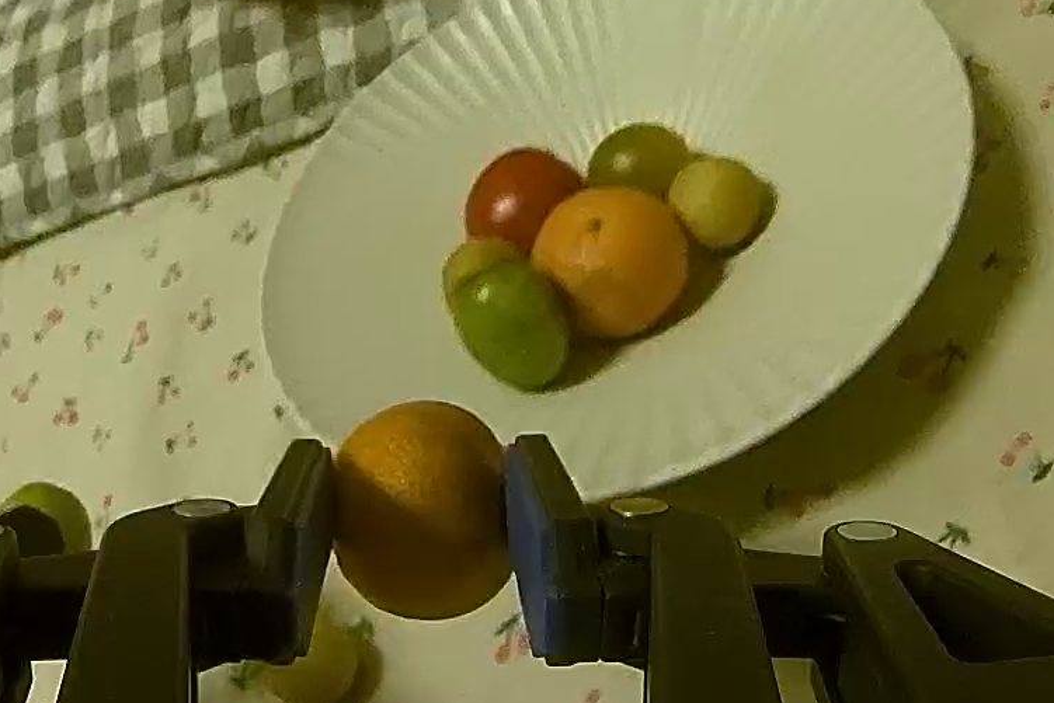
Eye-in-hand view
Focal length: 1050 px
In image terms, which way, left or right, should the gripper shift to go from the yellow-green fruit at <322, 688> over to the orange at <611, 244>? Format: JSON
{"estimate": "right"}
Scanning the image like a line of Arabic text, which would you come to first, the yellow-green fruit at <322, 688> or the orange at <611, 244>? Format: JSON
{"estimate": "the orange"}
